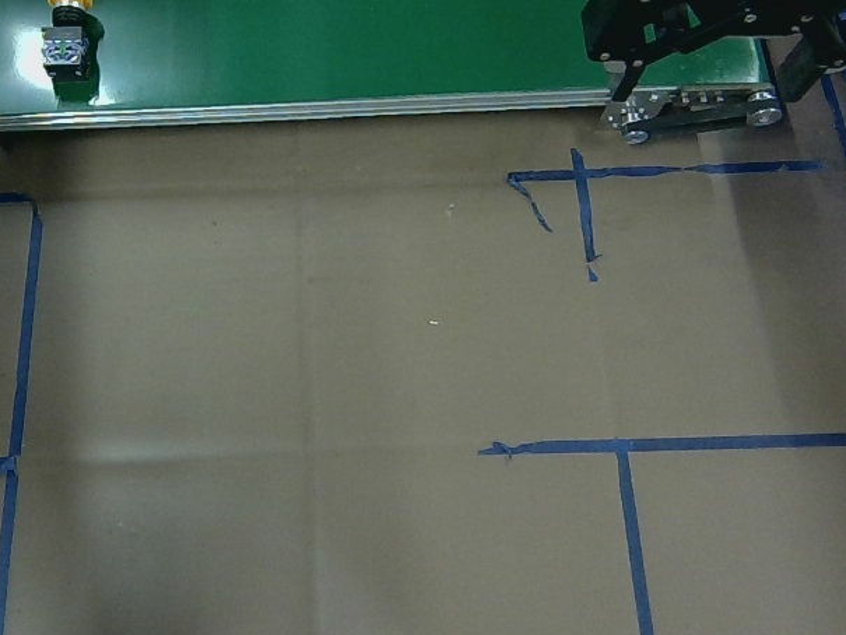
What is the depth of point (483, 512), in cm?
76.1
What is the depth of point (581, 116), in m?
0.894
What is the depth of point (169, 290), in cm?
85.3
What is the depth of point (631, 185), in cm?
86.6
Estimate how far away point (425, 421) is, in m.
0.793
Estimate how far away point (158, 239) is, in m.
0.872
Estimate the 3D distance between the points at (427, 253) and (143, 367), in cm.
26.3
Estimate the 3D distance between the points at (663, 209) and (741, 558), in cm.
29.1
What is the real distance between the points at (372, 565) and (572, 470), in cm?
17.5
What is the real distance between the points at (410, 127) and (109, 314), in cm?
31.9
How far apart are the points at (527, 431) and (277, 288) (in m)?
0.237
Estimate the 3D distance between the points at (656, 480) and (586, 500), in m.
0.057
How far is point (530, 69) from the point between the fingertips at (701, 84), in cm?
31.1
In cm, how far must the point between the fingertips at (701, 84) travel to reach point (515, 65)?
31.4
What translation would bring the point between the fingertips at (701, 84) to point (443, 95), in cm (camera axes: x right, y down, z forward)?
-9.0, -2.7, 30.6
